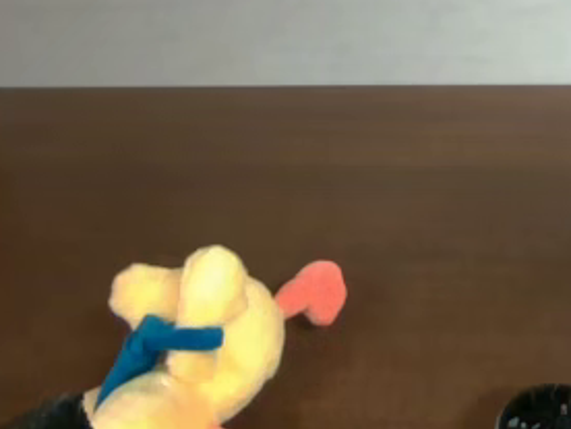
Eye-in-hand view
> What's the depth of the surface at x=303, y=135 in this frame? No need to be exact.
56 cm
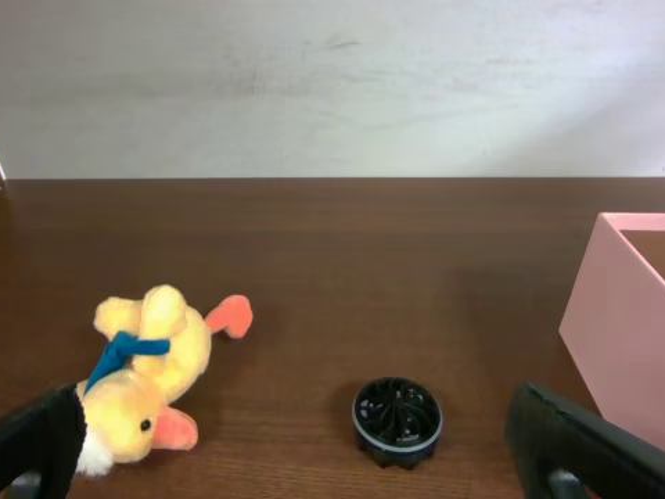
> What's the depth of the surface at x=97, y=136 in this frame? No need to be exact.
62 cm
